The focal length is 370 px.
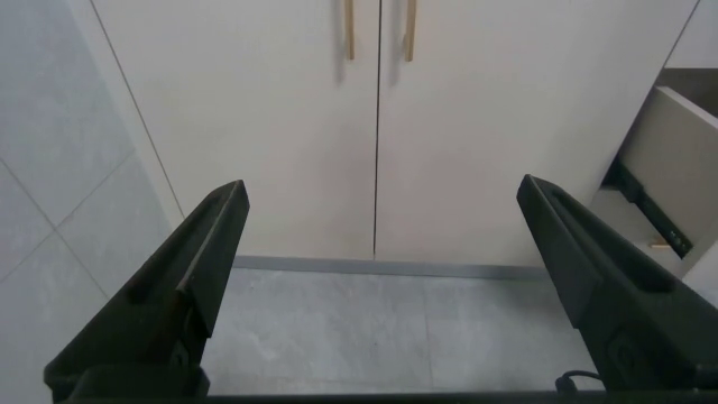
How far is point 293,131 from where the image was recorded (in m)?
0.65

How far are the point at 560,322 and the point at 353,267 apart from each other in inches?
20.56

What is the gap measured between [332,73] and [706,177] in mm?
545

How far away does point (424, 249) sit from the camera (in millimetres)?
852

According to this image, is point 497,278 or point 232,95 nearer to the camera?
point 232,95

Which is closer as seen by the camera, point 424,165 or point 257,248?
point 424,165

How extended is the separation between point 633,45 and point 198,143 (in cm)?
72.6

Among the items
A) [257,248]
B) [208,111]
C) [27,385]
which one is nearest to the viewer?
[27,385]

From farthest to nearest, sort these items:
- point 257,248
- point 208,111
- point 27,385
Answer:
1. point 257,248
2. point 208,111
3. point 27,385

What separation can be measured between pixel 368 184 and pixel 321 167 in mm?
99

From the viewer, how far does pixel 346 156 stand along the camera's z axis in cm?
68.2

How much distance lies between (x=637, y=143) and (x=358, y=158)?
1.579 ft

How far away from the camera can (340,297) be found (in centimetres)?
93.1

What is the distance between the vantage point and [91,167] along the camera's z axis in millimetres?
577

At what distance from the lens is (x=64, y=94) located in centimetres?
52.1

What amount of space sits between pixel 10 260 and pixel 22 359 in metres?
0.14

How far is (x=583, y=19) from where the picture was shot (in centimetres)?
50.6

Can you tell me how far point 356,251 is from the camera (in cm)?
86.6

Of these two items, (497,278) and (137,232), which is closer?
(137,232)

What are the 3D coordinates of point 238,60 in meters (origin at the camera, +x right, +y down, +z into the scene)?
(-0.189, -0.231, 0.567)

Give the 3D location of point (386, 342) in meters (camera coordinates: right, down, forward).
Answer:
(0.064, 0.317, 0.852)

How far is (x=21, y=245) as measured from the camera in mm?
466

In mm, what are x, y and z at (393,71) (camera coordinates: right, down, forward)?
(54, -213, 570)
